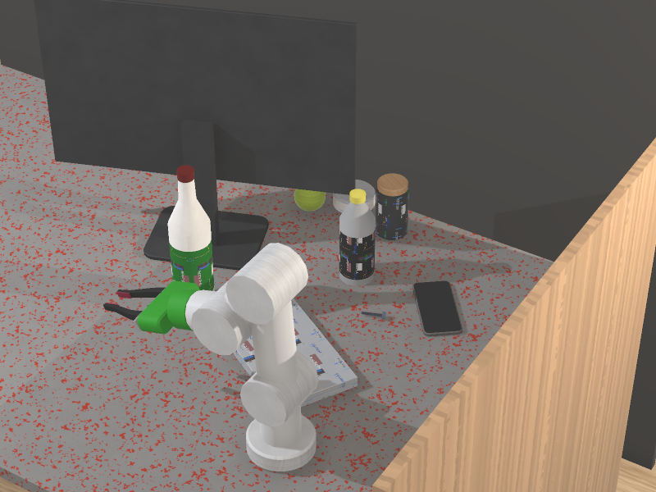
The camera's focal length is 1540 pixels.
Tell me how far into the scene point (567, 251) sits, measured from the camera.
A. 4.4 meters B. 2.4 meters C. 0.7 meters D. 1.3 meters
B.
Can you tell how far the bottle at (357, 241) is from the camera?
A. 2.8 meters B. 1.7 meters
A.
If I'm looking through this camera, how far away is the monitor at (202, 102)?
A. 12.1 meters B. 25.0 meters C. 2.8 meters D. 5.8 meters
C.
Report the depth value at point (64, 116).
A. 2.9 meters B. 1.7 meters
A.
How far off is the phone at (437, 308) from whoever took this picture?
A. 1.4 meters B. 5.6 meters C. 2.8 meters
C.
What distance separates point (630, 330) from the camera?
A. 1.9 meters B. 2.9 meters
B.
